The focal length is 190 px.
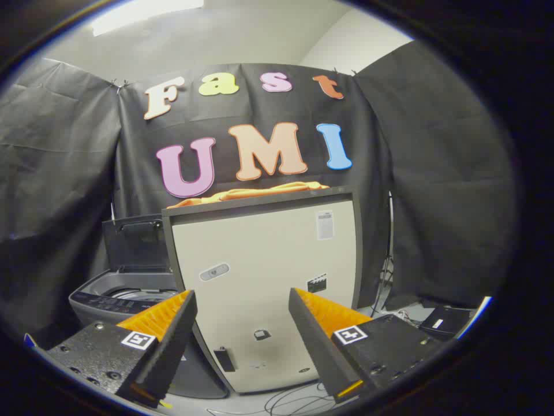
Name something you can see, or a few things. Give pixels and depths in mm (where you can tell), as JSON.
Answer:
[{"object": "cabinet", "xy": [264, 277], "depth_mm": 330}, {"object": "small black box", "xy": [444, 320]}, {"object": "washing machine", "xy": [124, 297]}, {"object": "clothes", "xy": [251, 193], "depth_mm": 335}]

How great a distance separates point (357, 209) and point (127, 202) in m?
0.898

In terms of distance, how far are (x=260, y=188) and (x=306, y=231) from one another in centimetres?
53.9

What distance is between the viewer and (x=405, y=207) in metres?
0.989

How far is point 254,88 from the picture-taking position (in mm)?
829

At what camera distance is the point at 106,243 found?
475 millimetres

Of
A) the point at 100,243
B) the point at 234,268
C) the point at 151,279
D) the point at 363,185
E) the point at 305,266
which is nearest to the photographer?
the point at 234,268

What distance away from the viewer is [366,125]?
984mm

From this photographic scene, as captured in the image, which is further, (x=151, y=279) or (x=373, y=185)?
(x=373, y=185)

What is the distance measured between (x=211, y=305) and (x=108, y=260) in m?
0.525

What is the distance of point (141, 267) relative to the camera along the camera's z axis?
1.668ft

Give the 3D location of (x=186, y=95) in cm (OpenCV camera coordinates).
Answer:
(-43.6, -69.2, 74.3)

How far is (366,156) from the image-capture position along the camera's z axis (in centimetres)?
96.5

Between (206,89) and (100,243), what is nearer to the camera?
(100,243)

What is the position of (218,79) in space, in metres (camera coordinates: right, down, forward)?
(-0.278, -0.828, 0.779)

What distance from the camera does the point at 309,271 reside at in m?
0.348

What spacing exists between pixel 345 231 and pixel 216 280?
272 mm

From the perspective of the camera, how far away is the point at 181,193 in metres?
0.795
